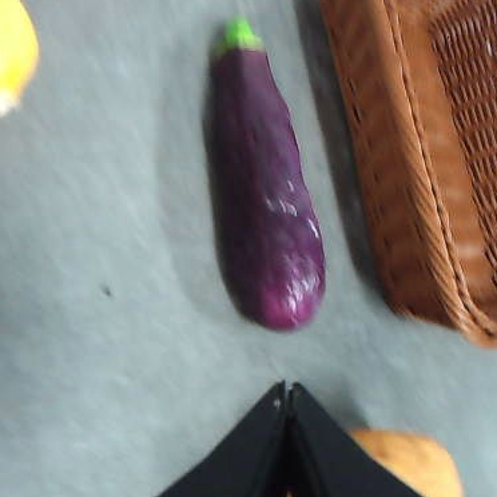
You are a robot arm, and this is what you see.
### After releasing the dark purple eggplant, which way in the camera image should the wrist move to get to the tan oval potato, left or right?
right

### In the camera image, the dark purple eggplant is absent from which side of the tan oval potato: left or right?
right

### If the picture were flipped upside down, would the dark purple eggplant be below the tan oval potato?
yes

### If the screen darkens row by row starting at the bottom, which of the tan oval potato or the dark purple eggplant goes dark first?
the tan oval potato

